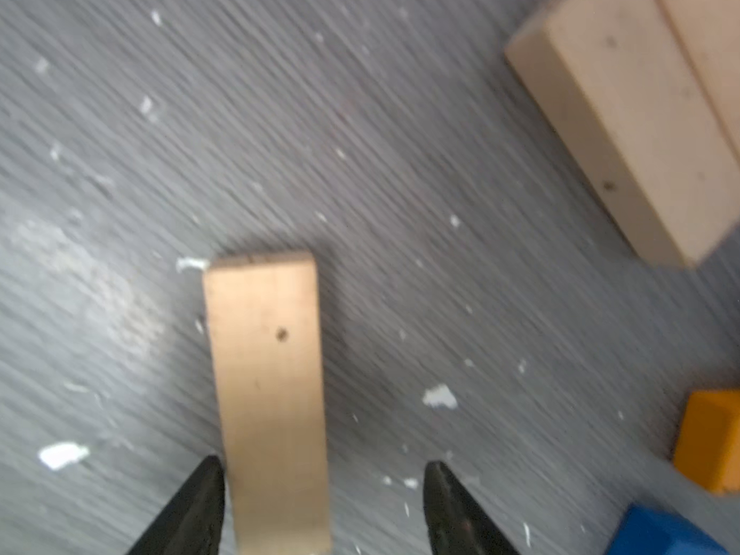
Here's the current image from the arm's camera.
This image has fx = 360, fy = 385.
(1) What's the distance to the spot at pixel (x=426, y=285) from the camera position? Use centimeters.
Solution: 10.4 cm
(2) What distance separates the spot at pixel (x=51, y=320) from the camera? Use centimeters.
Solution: 7.8 cm
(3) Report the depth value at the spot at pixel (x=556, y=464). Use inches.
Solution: 5.2 in
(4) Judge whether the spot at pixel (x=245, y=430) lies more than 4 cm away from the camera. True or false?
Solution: True
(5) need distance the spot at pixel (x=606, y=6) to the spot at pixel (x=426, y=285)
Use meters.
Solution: 0.071 m
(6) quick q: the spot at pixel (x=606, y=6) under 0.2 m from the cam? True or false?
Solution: True
